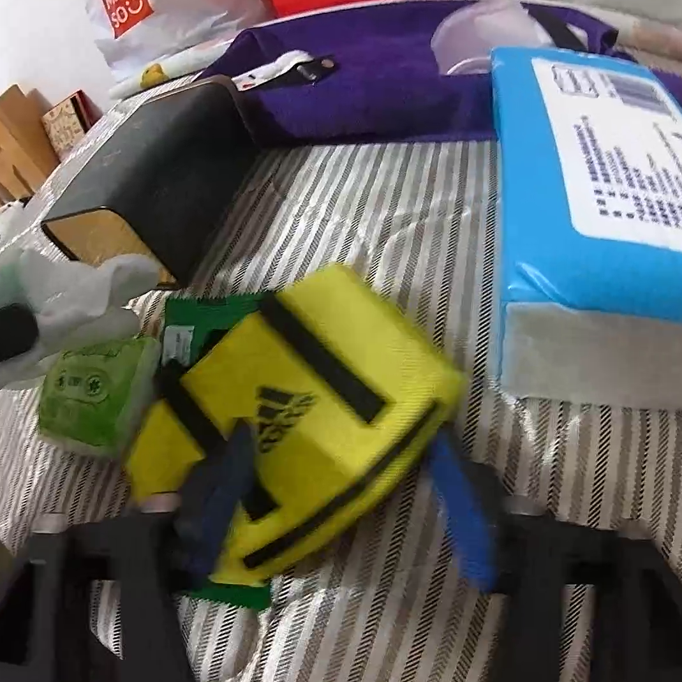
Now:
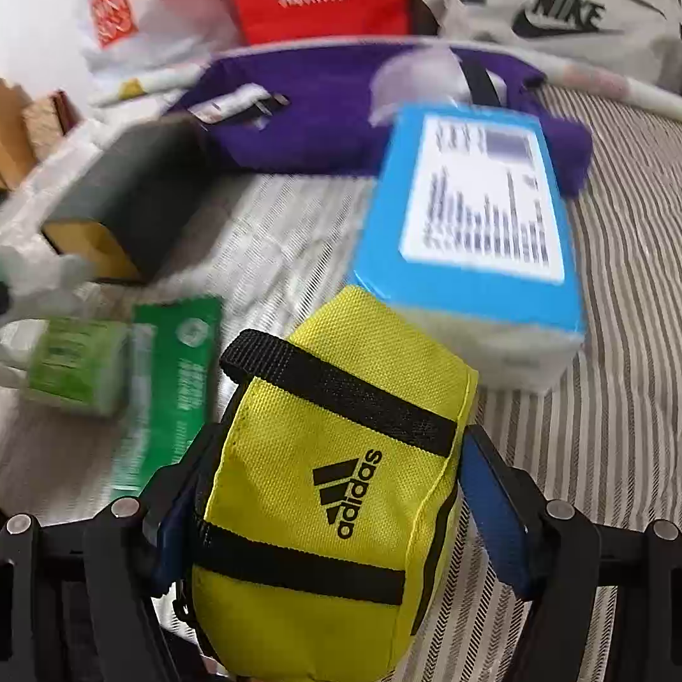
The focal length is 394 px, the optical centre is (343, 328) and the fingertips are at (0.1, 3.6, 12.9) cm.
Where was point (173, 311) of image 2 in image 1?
[218, 315]
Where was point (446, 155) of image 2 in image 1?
[578, 103]
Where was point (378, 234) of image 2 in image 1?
[533, 202]
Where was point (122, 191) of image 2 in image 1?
[139, 171]
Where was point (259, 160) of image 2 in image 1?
[313, 127]
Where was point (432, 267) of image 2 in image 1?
[619, 246]
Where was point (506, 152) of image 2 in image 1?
[641, 101]
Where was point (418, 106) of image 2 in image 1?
[515, 50]
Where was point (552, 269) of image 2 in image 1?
out of view
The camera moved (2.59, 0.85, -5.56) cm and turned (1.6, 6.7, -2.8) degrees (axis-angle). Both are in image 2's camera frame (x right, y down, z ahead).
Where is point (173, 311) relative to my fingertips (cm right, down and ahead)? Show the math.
Match in image 1: (218, 315)
Lens distortion: too large to triangulate
Depth: about 21.3 cm
Right of the camera: about -9.8 cm
Down from the camera: about -1.0 cm
Offset = (right, down, depth) - fingertips = (-9.8, -1.0, 21.3) - (0.1, 3.6, 12.9) = (-9.9, -4.6, 8.4) cm
Would the fingertips close on that exact spot? no
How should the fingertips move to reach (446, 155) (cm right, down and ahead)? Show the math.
Match in image 1: (578, 103)
Lens distortion: too large to triangulate
Depth: about 17.4 cm
Right of the camera: about 5.0 cm
Down from the camera: about -8.4 cm
Offset = (right, down, depth) - fingertips = (5.0, -8.4, 17.4) - (0.1, 3.6, 12.9) = (4.9, -12.0, 4.5) cm
Would the fingertips close on that exact spot? no
